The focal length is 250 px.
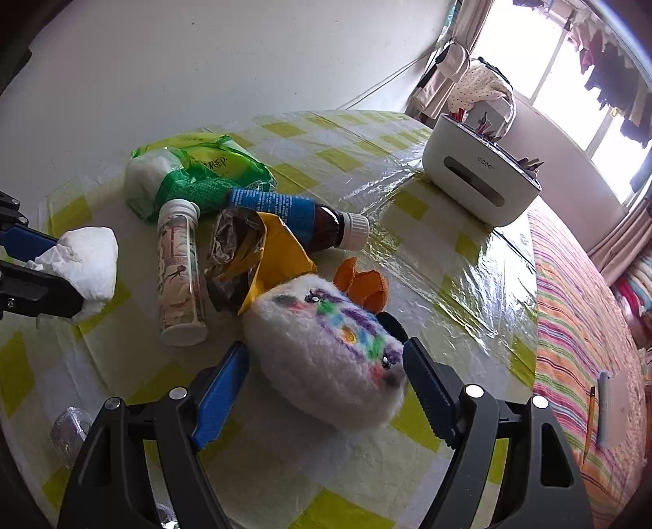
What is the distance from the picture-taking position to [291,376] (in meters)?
0.104

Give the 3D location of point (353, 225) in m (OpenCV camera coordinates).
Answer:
(0.021, -0.039, 0.187)

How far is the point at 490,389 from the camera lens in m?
0.168

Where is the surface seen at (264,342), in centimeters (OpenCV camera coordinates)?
(-2.8, 3.0, 10.9)

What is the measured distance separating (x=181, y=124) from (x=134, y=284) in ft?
1.647

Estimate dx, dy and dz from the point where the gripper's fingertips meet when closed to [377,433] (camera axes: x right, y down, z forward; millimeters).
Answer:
(30, 59, 0)

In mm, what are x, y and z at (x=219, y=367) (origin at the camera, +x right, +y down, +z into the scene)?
(-42, 36, 88)

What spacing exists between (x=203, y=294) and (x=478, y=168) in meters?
0.374

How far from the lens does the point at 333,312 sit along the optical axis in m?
0.116

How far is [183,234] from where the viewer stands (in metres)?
0.141

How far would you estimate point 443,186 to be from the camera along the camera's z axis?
1.161 feet

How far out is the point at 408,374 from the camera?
0.335 feet

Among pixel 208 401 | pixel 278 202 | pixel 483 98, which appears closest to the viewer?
pixel 208 401

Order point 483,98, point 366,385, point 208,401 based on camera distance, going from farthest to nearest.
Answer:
1. point 483,98
2. point 366,385
3. point 208,401

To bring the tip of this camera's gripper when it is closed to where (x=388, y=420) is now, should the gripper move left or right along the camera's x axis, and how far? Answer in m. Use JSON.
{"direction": "right", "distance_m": 0.028}

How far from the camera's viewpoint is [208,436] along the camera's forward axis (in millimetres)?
64

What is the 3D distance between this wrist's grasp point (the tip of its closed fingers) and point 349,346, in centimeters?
2.7

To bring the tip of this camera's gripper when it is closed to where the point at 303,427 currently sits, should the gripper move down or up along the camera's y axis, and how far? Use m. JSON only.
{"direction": "down", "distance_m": 0.048}

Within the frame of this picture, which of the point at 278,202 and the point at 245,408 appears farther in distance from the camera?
the point at 278,202

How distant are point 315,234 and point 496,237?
0.344 m

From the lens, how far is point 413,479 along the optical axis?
11.3cm

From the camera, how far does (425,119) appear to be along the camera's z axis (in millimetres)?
1525

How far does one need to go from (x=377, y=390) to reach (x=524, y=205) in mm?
374

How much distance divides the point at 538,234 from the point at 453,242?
506mm

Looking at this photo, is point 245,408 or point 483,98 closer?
point 245,408

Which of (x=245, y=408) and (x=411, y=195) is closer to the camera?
(x=245, y=408)

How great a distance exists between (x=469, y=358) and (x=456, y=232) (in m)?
0.187
